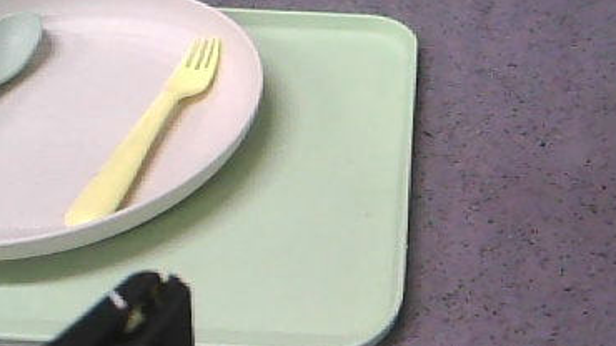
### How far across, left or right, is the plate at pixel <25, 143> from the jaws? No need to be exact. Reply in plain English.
Approximately 20 centimetres to the left.

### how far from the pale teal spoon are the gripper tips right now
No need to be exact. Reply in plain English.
Close to 45 centimetres.

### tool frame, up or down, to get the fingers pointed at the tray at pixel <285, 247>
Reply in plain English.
It's down in the gripper's frame.

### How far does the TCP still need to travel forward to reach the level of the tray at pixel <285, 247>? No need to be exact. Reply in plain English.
24 centimetres forward.

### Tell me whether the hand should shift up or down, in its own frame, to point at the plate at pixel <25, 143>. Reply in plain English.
You'd move down.

